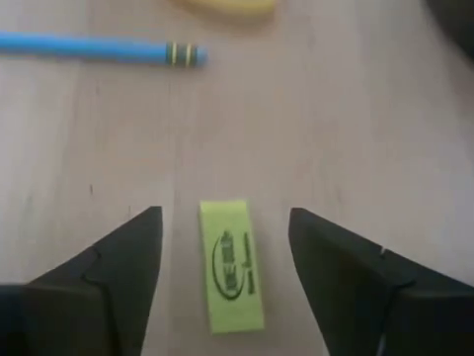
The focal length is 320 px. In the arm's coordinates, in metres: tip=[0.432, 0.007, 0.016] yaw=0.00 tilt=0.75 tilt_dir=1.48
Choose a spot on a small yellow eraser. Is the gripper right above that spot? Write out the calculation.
Small yellow eraser: at (231, 264)
Going straight down, the gripper lands at: (218, 241)
Offset right in the image: about 0.005 m
Offset up in the image: about -0.008 m
Image right, in the arm's axes = (cos(yaw), sin(yaw)) = (cos(0.00), sin(0.00)) = (1.000, 0.000)
Image up, in the arm's axes = (-sin(yaw), cos(yaw)) = (0.000, 1.000)
Move = offset right * image right + offset up * image up = 0.005 * (1.000, 0.000) + (-0.008) * (0.000, 1.000) = (0.005, -0.008) m
Goal = tip + move = (0.432, 0.007) + (0.005, -0.008) = (0.437, -0.001) m
Distance to move = sqrt(0.005^2 + (-0.008)^2) = 0.009 m
Lined up (within 0.02 m)? 0.009 < 0.02, so yes
